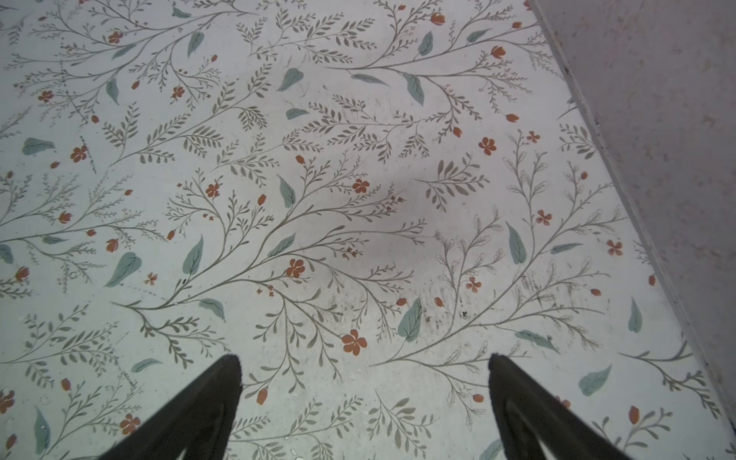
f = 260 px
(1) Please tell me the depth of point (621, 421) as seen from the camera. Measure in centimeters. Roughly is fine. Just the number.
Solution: 19
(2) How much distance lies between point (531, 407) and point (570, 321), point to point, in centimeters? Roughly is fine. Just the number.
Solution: 19
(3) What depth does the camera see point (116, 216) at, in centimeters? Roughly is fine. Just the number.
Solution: 23
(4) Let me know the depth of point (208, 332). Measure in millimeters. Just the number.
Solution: 212
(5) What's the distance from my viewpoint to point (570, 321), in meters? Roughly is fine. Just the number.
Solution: 0.21
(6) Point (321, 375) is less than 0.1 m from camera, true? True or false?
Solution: false
